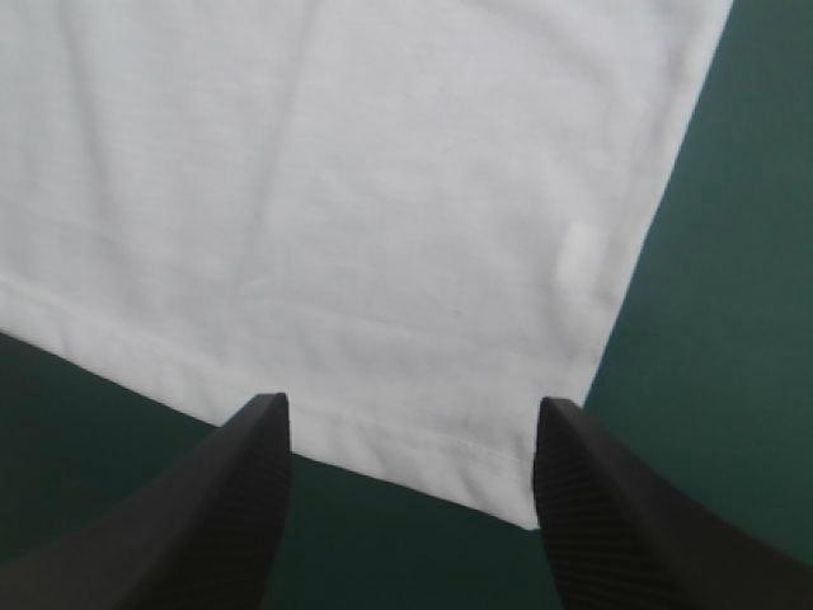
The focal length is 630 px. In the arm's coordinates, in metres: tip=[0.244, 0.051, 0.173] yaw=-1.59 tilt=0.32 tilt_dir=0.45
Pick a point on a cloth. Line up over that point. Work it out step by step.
Cloth: pixel (374, 210)
Where the gripper would land: (449, 345)
Gap right in the picture: about -0.028 m
Gap up in the picture: about 0.046 m
Picture right, in the arm's axes = (cos(yaw), sin(yaw)) = (cos(-1.59), sin(-1.59)) = (-0.019, -1.000)
Picture up, in the arm's axes = (-sin(yaw), cos(yaw)) = (1.000, -0.019)
Move = gap right * picture right + gap up * picture up = -0.028 * (-0.019, -1.000) + 0.046 * (1.000, -0.019) = (0.047, 0.027) m
Goal = tip + move = (0.244, 0.051) + (0.047, 0.027) = (0.291, 0.078) m
Distance to move = sqrt(0.047^2 + 0.027^2) = 0.054 m
Already lined up (within 0.02 m)? 0.054 >= 0.02, so no
